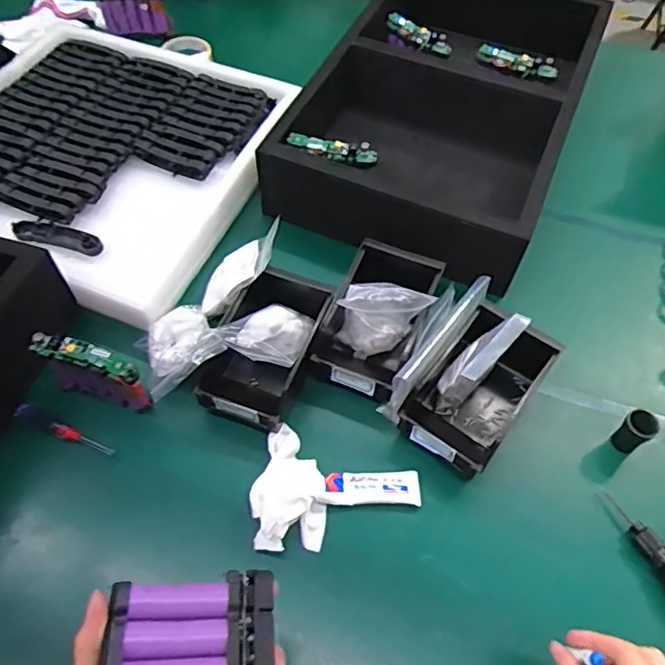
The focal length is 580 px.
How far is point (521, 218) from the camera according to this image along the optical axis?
706mm

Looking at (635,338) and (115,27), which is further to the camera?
(115,27)

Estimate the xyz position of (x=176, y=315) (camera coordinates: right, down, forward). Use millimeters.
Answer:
(-196, -21, 726)

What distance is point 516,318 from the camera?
2.045ft

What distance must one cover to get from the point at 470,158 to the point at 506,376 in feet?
1.251

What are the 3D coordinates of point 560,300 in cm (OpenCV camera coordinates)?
(30.8, -4.3, 77.9)

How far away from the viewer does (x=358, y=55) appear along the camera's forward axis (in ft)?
2.812

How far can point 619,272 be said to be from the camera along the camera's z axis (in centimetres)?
81.2

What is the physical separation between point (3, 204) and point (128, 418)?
1.654 feet

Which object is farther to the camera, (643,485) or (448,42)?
(448,42)

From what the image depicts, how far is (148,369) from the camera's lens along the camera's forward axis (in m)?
0.678

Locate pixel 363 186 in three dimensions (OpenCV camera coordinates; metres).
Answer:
(0.041, -0.197, 0.779)

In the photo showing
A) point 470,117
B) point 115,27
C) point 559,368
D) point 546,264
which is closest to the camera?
point 559,368

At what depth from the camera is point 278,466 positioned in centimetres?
62.0

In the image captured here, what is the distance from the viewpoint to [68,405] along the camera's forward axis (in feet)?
2.257

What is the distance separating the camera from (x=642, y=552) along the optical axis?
585 mm

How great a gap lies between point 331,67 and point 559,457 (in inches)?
24.46

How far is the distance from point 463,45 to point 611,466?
26.46 inches

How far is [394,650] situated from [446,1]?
3.719 feet

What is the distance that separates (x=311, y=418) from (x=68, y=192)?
517mm

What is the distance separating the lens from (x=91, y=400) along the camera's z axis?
2.245 feet

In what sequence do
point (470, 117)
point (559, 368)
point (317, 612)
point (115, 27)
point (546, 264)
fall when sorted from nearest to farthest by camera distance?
point (317, 612)
point (559, 368)
point (546, 264)
point (470, 117)
point (115, 27)

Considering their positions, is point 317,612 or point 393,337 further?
point 393,337
